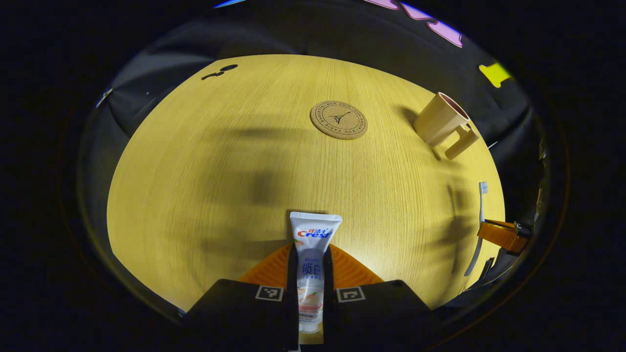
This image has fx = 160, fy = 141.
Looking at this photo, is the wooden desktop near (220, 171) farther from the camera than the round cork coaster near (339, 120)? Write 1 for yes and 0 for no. 0
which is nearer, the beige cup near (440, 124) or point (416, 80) The beige cup near (440, 124), it seems.
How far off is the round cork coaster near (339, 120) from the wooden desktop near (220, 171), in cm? approx 18.4 centimeters
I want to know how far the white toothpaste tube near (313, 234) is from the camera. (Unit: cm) 13.4 centimeters.
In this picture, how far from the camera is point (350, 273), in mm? About 90 millimeters.
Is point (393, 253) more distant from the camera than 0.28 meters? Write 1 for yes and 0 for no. 0
